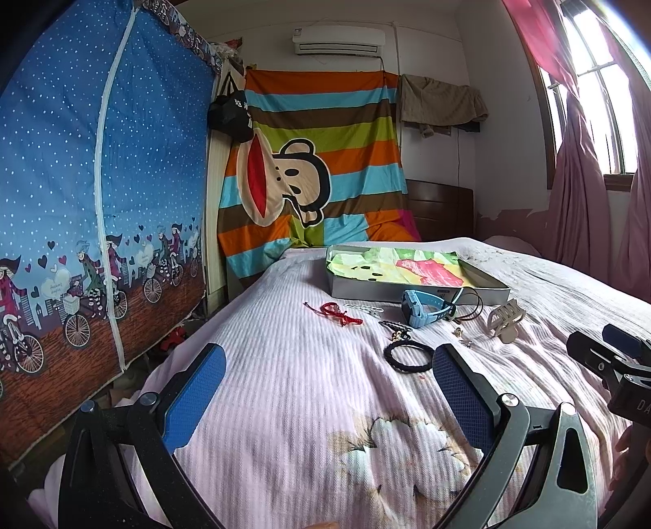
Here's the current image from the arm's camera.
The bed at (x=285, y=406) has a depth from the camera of 16 centimeters.
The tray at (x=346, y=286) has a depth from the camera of 37 centimeters.
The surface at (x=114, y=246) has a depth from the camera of 53 centimeters.
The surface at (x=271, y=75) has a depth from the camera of 146 centimeters.
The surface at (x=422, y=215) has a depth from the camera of 181 centimeters.
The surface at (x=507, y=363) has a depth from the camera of 22 centimeters.
